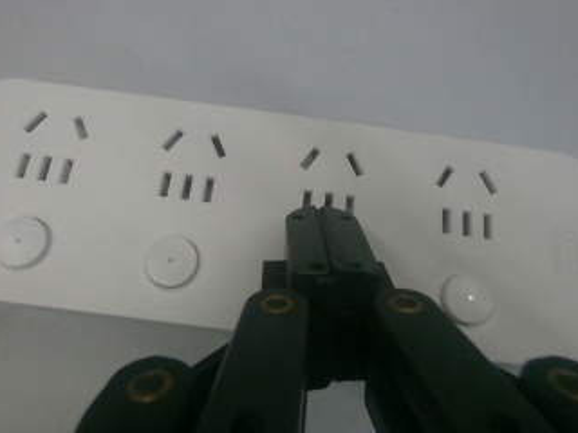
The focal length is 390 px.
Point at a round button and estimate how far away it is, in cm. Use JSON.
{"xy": [170, 264], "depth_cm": 10.6}
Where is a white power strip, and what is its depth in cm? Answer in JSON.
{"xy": [109, 199], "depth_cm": 11.2}
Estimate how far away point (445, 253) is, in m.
0.113
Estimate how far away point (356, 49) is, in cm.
16.7
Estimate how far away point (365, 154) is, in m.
0.120
